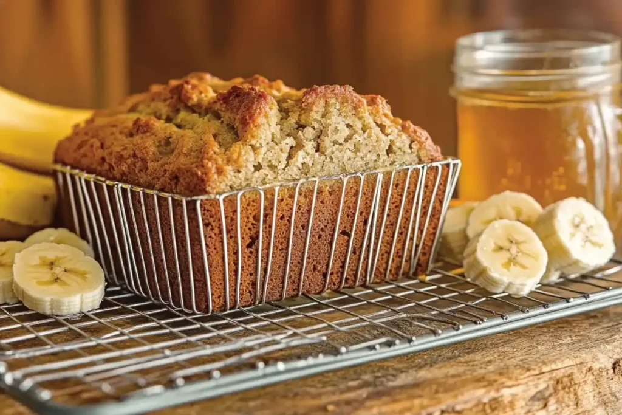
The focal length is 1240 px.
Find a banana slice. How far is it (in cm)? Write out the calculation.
Pixel: (57, 279)
Endpoints: (13, 268), (103, 290)
Size in the image = sqrt((103 - 13)^2 + (290 - 268)^2) = 93 px
True size: about 3.7 cm
Distance = focal length * true size / size in the image = 1240 * 3.7 / 93 = 49.3 cm
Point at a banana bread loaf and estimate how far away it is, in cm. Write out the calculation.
Pixel: (251, 219)
Endpoints: (61, 188), (443, 195)
Size in the image = sqrt((443 - 61)^2 + (195 - 188)^2) = 382 px
True size: about 15.3 cm
Distance = focal length * true size / size in the image = 1240 * 15.3 / 382 = 49.7 cm
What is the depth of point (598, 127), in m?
0.59
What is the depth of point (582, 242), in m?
0.53
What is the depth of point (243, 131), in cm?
48.1
